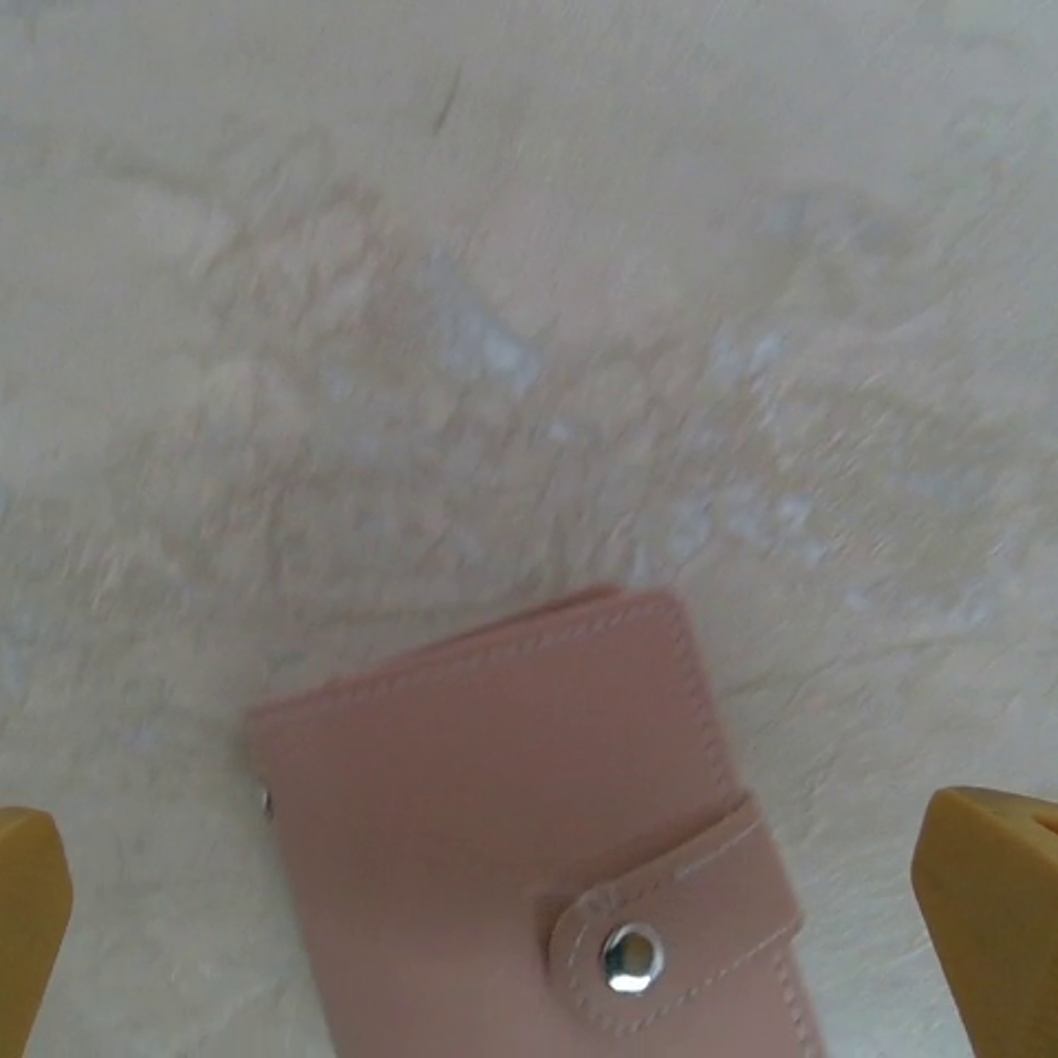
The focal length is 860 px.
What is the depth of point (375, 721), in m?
0.143
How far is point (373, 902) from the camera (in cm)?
13.9
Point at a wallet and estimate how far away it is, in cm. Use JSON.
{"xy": [516, 849], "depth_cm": 14.0}
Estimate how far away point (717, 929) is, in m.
0.138
